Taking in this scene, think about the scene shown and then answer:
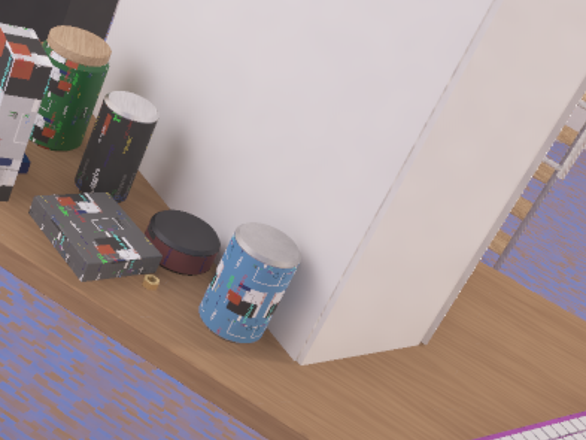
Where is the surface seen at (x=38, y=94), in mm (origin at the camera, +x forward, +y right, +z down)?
(958, -263, -129)

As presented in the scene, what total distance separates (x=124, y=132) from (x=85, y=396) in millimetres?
924

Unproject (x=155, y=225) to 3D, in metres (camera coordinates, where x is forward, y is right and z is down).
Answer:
(1.042, -0.153, 0.007)

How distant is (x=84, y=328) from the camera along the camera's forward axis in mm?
1996

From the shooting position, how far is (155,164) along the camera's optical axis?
1.18m

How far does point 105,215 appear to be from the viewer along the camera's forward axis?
1.04 meters

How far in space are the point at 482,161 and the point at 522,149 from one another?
6.0 centimetres

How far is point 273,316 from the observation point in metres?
1.02

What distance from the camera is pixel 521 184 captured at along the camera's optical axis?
3.397ft

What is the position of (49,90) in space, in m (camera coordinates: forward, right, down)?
(1.109, -0.290, -0.155)

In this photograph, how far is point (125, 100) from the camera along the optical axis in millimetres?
1068

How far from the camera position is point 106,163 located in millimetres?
1069

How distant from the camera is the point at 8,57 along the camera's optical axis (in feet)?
3.08

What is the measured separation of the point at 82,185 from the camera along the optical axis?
3.580 feet
